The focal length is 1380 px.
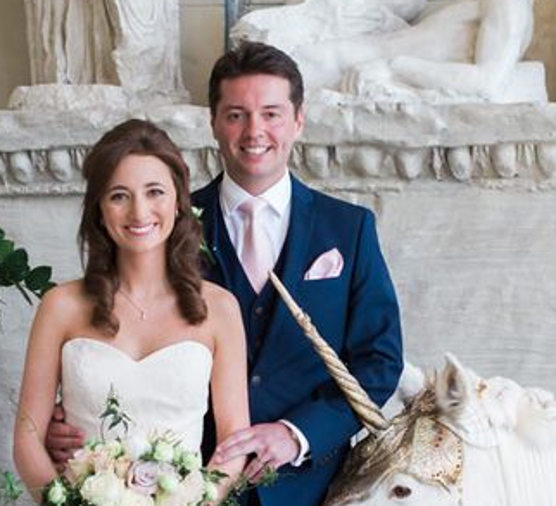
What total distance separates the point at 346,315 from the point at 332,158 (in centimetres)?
87

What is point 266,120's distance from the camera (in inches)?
90.4

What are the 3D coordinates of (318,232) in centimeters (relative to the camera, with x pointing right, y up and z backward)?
(7, 4, -238)

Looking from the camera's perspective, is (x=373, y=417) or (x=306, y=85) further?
(x=306, y=85)

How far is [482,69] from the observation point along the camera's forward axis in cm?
327

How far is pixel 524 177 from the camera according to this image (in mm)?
3081

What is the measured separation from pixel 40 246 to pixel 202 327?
137cm

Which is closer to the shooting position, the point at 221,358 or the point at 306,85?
the point at 221,358

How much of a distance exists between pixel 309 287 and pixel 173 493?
0.63 metres

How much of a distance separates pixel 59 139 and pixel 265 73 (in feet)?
3.96

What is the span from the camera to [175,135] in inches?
129

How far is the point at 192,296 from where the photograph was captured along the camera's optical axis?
215cm

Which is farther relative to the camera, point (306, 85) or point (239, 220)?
point (306, 85)

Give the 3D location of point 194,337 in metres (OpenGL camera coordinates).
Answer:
(-0.13, -0.13, -2.16)

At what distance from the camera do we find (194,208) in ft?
7.89

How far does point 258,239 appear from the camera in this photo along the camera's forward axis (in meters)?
2.39

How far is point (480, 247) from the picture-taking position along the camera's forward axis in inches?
123

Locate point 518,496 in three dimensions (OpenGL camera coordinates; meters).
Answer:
(0.31, -0.32, -1.79)

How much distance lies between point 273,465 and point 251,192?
0.50 metres

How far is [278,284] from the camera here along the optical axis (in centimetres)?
218

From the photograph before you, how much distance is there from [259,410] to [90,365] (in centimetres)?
35
